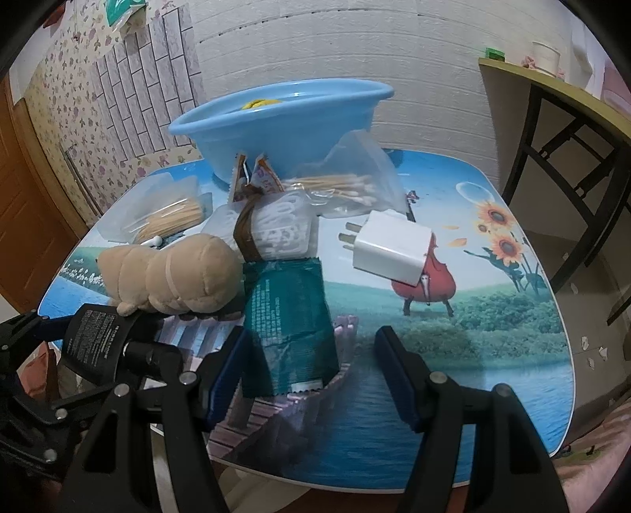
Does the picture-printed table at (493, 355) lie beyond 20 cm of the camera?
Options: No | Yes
No
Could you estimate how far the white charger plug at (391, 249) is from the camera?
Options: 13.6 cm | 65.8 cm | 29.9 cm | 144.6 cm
13.6 cm
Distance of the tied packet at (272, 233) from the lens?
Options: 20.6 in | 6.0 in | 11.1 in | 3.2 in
6.0 in
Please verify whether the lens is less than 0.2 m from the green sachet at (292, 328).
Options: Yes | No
Yes
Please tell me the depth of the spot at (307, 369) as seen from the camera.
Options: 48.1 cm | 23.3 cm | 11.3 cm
11.3 cm
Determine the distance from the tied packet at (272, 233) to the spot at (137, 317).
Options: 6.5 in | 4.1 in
4.1 in
